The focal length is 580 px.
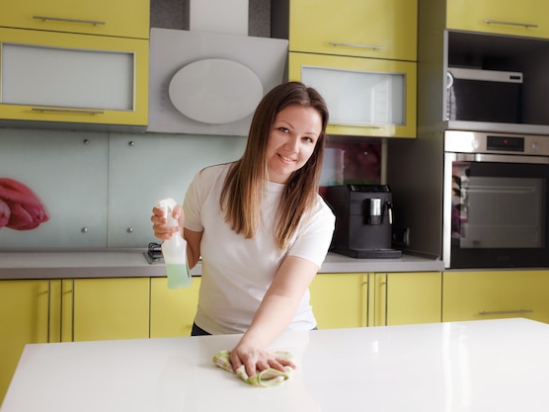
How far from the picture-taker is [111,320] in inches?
83.1

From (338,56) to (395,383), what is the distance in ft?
6.31

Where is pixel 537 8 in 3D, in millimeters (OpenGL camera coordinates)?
(1214, 911, -2676)

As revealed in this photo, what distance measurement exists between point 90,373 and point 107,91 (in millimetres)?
1643

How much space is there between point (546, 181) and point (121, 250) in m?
1.97

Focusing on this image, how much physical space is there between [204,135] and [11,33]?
0.93m

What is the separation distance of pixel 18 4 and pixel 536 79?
235 cm

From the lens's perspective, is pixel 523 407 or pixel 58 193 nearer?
pixel 523 407

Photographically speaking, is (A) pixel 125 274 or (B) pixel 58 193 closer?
(A) pixel 125 274

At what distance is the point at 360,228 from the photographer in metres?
2.59

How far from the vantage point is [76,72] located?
7.66ft

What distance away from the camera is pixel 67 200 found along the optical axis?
8.67 ft

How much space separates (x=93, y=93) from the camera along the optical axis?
2.36 metres

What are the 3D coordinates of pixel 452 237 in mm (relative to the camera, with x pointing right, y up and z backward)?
(784, -139, -2552)

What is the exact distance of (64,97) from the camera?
7.62 feet

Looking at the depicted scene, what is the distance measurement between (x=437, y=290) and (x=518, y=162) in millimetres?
710

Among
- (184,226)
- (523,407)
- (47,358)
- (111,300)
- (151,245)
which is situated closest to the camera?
(523,407)

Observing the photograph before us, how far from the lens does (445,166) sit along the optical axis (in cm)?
255

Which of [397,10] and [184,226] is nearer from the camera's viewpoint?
[184,226]

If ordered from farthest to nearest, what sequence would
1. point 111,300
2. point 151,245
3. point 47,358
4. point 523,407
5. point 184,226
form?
1. point 151,245
2. point 111,300
3. point 184,226
4. point 47,358
5. point 523,407

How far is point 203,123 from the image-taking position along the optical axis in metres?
2.52

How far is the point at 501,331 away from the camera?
134cm

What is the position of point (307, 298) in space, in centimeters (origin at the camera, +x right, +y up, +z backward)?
(9, -24, -153)
